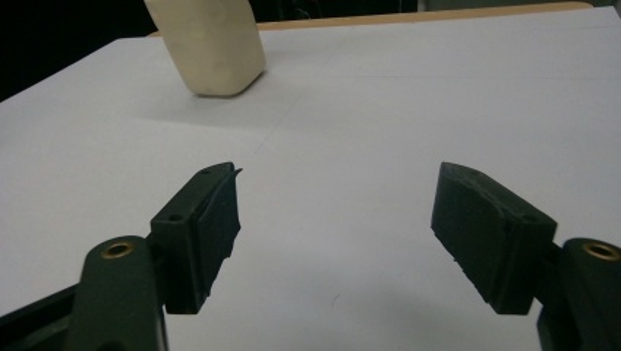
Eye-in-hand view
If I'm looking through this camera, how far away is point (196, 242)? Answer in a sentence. In this image, the depth of point (196, 242) is roughly 7.1 centimeters.
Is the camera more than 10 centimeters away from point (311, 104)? Yes
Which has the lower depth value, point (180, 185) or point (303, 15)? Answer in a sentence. Looking at point (180, 185) and point (303, 15), what sits nearer the lens is point (180, 185).
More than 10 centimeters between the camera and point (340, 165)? Yes
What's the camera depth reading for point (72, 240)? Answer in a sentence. From where the picture was taken, point (72, 240) is about 23.3 centimeters away.
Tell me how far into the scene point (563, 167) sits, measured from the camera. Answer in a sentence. Point (563, 167) appears at a camera distance of 19.7 centimeters.
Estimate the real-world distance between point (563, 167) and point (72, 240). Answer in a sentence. Point (72, 240) lies at a distance from point (563, 167) of about 33.9 centimeters.
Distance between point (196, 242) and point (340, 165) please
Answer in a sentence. The actual distance between point (196, 242) and point (340, 165) is close to 17.4 centimeters.
